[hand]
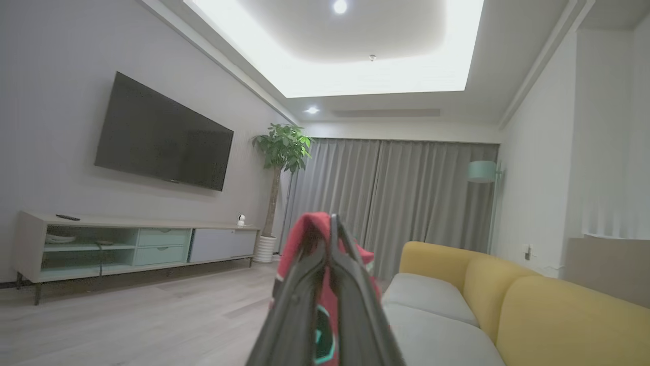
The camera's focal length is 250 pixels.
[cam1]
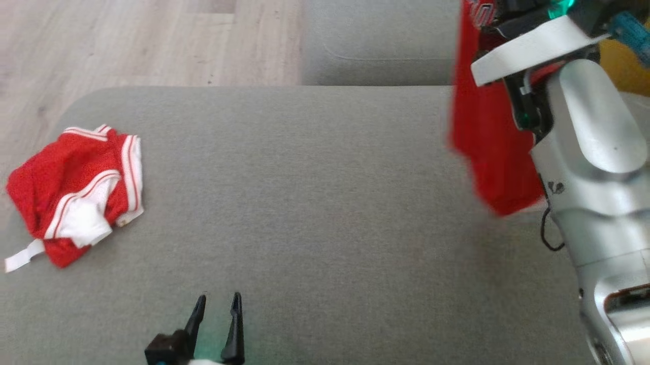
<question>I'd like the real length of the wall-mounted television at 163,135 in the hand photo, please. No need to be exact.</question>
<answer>1.2 m.</answer>
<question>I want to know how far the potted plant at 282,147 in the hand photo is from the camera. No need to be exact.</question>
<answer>3.4 m.</answer>
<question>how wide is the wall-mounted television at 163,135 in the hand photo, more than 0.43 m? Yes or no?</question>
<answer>Yes.</answer>
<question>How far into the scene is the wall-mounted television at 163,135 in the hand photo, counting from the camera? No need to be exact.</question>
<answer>2.2 m.</answer>
